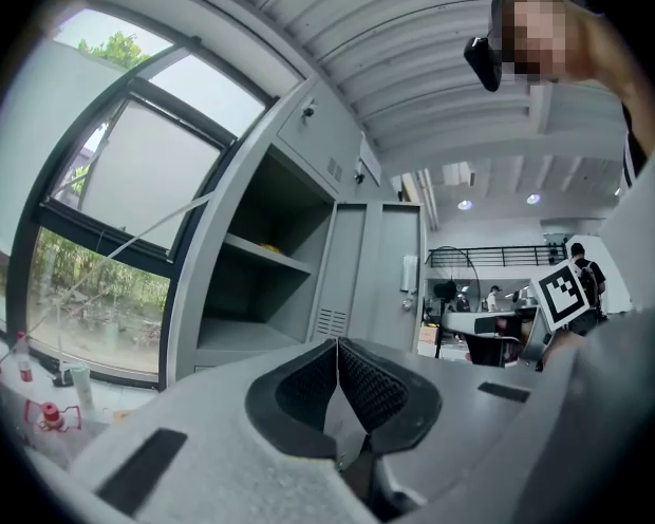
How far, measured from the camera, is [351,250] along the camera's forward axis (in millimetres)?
414

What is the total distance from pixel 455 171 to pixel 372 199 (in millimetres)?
4684

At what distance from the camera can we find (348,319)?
1.182 feet

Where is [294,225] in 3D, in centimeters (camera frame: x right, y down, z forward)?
(-12.9, -14.1, 60.3)

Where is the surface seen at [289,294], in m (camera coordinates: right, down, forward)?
(-0.118, 0.102, 0.492)

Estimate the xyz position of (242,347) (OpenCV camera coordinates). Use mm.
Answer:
(-164, 164, 268)

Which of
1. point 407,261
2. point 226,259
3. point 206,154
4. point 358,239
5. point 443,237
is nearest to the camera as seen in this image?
point 407,261

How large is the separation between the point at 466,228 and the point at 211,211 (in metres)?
6.212

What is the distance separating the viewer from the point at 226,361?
22.3cm

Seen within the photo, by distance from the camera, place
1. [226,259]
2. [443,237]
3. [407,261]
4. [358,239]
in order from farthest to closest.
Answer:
[443,237] > [226,259] > [358,239] > [407,261]

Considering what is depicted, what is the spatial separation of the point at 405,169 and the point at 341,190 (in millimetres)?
1627

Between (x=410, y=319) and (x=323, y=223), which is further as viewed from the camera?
(x=323, y=223)

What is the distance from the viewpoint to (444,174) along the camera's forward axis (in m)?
3.525

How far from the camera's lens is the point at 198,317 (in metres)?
0.198

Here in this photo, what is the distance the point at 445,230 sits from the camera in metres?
4.549

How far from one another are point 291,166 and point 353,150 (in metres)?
0.346

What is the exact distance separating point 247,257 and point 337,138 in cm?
48.9

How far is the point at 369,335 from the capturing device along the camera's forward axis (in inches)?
13.08

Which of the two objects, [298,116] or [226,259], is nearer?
[298,116]

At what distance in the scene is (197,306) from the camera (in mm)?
198

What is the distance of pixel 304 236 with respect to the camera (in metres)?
0.539

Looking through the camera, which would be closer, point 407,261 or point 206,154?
point 407,261

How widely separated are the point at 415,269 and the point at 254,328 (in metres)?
0.469
